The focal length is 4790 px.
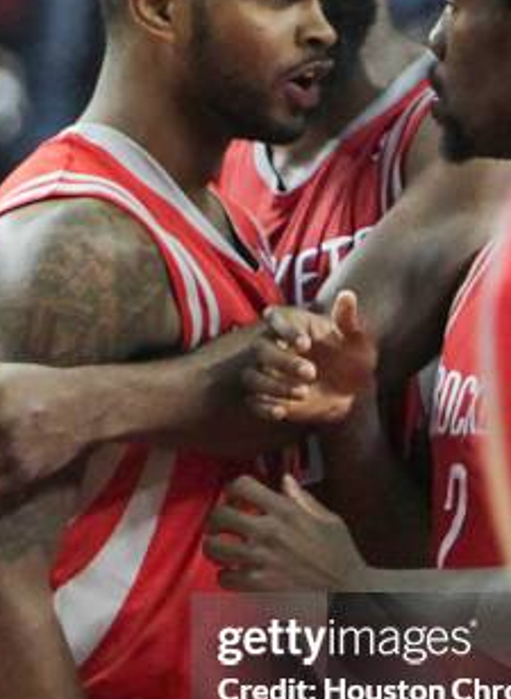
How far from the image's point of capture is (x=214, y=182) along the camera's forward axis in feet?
21.2

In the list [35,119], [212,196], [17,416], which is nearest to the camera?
[17,416]

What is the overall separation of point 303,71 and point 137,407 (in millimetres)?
699

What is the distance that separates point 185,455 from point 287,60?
0.53 m

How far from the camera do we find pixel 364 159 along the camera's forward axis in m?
7.09

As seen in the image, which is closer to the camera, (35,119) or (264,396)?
(264,396)

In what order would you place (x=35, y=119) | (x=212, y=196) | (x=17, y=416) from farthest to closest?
(x=35, y=119) → (x=212, y=196) → (x=17, y=416)

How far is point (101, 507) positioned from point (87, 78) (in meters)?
9.84

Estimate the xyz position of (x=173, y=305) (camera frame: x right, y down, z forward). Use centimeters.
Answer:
(-10, -5, 586)

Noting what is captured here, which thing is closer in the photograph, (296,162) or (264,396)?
(264,396)

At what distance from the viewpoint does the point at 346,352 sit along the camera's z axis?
575cm

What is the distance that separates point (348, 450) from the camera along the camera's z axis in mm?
6206

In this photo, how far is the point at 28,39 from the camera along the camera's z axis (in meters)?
16.7

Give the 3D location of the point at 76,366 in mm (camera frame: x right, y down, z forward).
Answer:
(-211, 20, 5637)

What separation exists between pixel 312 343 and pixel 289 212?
153cm

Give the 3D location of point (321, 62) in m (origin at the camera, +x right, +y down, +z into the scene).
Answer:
(0.09, -0.37, 6.24)

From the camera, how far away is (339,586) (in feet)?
19.2

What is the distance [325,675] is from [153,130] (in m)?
0.74

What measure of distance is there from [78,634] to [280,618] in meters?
0.25

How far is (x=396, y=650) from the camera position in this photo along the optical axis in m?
6.01

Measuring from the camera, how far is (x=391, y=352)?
629 cm

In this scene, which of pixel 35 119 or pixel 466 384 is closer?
pixel 466 384

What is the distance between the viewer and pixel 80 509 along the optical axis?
233 inches
